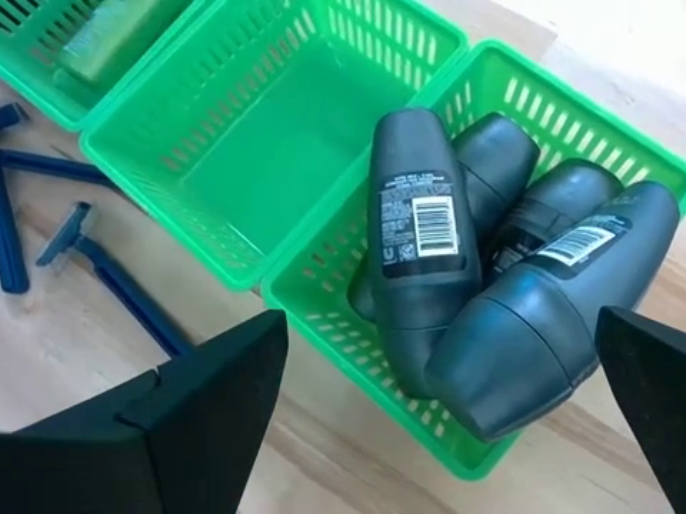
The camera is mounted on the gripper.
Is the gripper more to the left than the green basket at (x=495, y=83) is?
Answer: Yep
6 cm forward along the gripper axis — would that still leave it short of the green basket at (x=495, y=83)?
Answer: Yep
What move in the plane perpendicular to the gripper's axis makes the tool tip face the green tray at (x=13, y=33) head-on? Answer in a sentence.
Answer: The alignment correction needed for the green tray at (x=13, y=33) in the gripper frame is 23.2 cm left and 8.2 cm up.
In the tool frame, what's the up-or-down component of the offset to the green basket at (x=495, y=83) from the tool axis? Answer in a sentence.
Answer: The TCP, moving up or down in the tool frame to center on the green basket at (x=495, y=83), needs to go 5.5 cm up.
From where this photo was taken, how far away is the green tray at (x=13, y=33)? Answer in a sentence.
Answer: The image puts the green tray at (x=13, y=33) at a depth of 25.6 cm.
